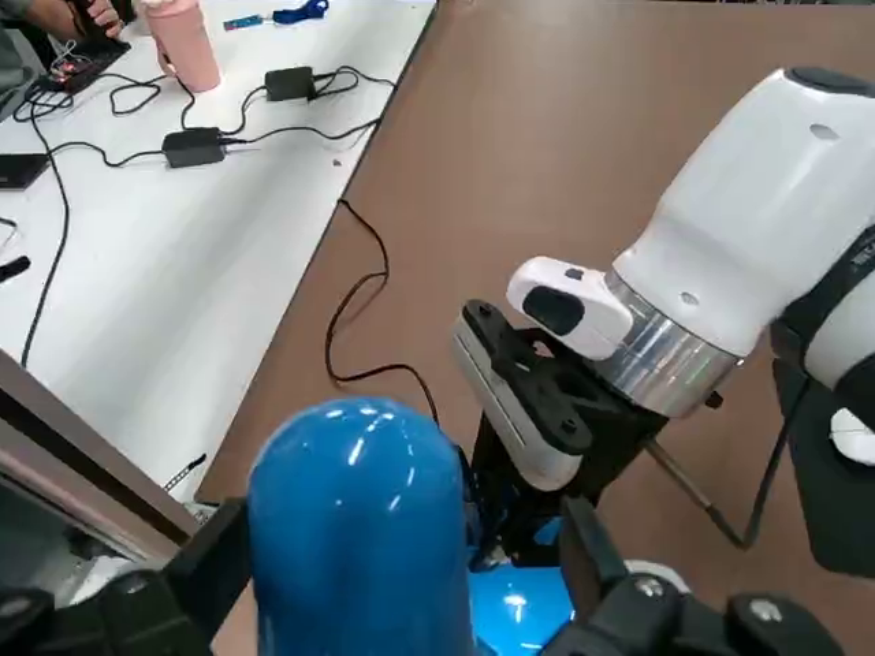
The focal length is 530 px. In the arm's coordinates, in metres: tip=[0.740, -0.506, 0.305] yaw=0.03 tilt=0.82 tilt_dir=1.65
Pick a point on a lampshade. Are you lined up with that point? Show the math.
Lampshade: at (358, 528)
Spot straight below the gripper: (411, 507)
Error right in the picture ≈ -0.005 m
Error up in the picture ≈ -0.022 m
Picture right, in the arm's axes = (cos(yaw), sin(yaw)) = (cos(0.03), sin(0.03)) = (1.000, 0.030)
Picture up, in the arm's axes = (-sin(yaw), cos(yaw)) = (-0.030, 1.000)
Move = error right · picture right + error up · picture up = -0.005 · (1.000, 0.030) + (-0.022) · (-0.030, 1.000) = (-0.004, -0.022) m
New position = tip + move = (0.740, -0.506) + (-0.004, -0.022) = (0.736, -0.528) m
Distance to move = √((-0.004)² + (-0.022)²) = 0.022 m
Lined up (within 0.02 m)? 0.022 ≥ 0.02, so no
